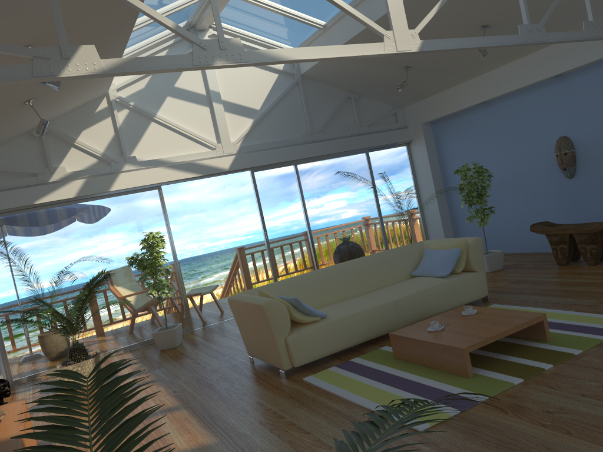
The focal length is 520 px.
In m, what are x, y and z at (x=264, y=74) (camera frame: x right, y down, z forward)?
(-0.54, -2.23, 7.67)

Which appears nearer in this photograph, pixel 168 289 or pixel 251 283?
pixel 168 289

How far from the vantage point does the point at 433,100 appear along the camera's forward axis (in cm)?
807

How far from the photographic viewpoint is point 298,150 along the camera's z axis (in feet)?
25.4

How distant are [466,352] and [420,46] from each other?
2191mm

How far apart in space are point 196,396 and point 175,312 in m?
2.84

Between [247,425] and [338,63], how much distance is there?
5410 mm

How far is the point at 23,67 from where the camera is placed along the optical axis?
2653 mm

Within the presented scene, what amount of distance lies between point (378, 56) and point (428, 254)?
7.89ft

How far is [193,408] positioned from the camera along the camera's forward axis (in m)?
3.92

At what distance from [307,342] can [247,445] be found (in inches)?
47.7

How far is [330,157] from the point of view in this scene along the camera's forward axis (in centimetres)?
803

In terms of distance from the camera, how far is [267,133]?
7.63 meters

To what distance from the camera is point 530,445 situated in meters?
2.43

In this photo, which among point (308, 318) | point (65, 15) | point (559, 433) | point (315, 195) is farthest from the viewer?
point (315, 195)

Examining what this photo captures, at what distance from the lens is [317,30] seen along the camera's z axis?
7.12m

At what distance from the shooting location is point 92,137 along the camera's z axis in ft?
21.5

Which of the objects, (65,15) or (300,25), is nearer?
(65,15)

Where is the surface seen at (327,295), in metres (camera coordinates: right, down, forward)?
(0.25, 0.67, 5.03)

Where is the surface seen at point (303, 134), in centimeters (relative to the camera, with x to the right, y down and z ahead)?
(3, -138, 790)

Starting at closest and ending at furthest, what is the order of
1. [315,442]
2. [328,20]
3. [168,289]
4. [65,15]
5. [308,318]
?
[315,442] → [65,15] → [308,318] → [168,289] → [328,20]

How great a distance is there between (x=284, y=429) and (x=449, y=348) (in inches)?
46.8

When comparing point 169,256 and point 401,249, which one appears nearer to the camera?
point 401,249
